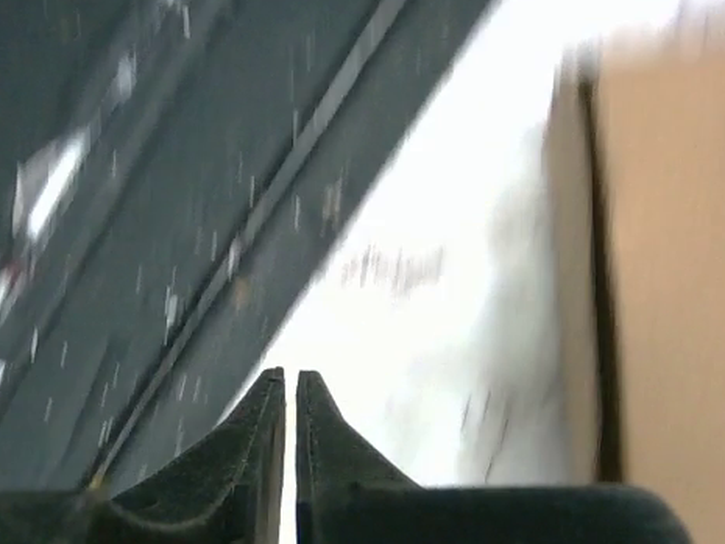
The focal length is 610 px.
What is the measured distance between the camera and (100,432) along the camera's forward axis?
0.210 meters

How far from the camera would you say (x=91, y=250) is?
210mm

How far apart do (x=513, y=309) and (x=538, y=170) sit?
42 mm

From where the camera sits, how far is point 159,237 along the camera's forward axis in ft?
0.678

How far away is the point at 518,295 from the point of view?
0.616 ft

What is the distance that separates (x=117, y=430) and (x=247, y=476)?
152 mm

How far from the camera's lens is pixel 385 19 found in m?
0.194

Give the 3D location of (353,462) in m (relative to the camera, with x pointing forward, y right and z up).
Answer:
(0.087, -0.001, -0.027)

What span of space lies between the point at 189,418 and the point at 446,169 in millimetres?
119

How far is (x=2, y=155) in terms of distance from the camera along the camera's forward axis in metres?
0.213

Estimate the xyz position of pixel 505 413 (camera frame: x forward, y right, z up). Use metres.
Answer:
(0.188, 0.044, -0.043)

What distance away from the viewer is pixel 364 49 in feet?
0.641

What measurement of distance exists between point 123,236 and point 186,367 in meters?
0.051

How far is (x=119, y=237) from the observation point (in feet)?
0.684

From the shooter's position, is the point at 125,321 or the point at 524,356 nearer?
the point at 524,356

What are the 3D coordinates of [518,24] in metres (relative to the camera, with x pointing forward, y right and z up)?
(0.187, 0.046, 0.073)

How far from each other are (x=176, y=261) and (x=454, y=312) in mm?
94

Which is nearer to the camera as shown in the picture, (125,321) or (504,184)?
(504,184)

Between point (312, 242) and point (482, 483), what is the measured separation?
9.3 centimetres

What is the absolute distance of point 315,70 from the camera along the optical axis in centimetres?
19.8
